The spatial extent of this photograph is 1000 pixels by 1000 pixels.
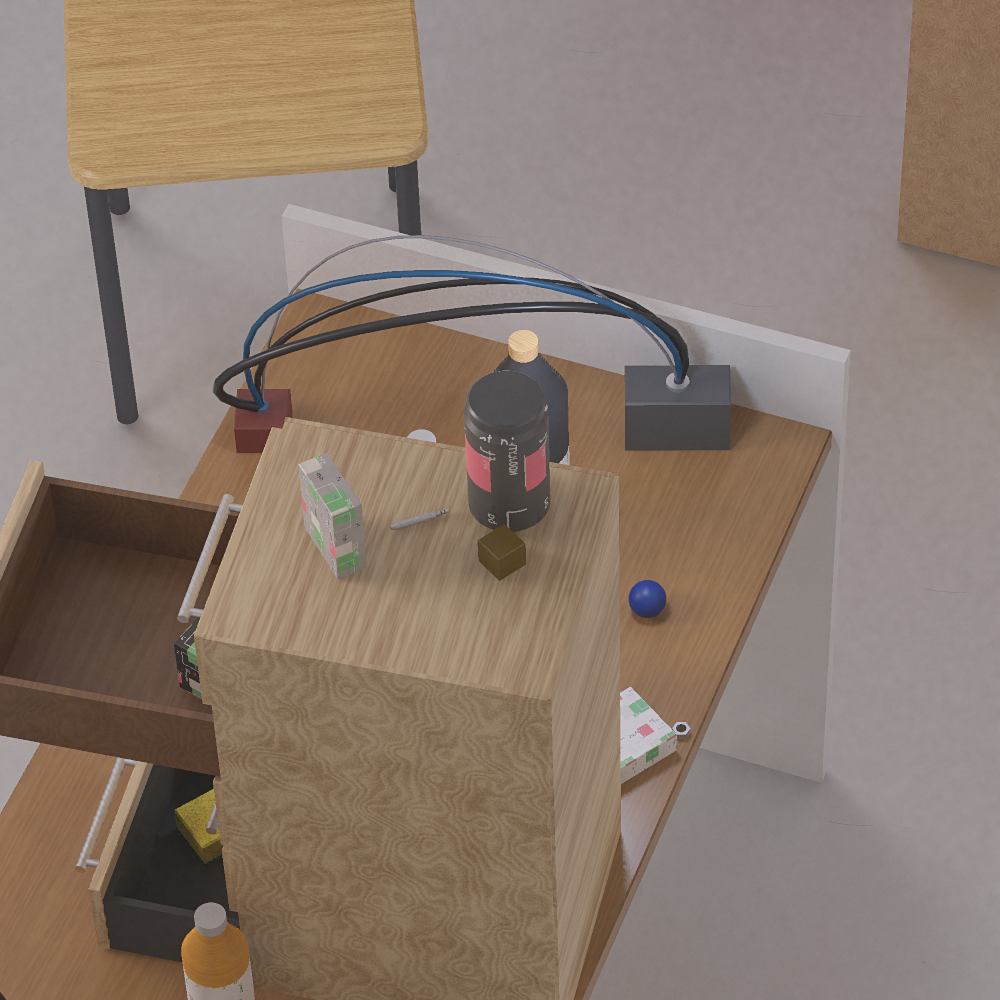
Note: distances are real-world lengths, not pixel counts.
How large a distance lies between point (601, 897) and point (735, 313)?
1.534m

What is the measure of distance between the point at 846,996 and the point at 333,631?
4.420 ft

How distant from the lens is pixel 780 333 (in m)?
4.494

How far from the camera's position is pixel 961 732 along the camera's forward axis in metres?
5.076

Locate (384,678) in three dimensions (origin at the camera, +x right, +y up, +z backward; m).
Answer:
(-0.101, -0.156, -3.666)

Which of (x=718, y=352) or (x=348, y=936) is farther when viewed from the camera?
(x=718, y=352)

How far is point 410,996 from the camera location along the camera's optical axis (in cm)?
404.4

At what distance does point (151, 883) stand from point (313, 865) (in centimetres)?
31.6

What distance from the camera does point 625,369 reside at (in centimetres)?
451.4

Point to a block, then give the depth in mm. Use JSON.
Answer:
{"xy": [501, 552], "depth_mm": 3704}

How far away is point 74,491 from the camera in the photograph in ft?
13.080

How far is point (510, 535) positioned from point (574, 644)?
112mm

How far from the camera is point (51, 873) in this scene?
4196mm

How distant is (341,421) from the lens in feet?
15.020

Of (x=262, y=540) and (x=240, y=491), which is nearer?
(x=262, y=540)

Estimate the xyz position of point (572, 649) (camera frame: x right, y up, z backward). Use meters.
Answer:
(0.064, -0.132, -3.703)

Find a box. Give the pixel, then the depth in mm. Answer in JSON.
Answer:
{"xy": [332, 515], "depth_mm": 3661}

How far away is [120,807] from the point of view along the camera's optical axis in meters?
4.116

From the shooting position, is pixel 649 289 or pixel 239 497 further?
pixel 649 289
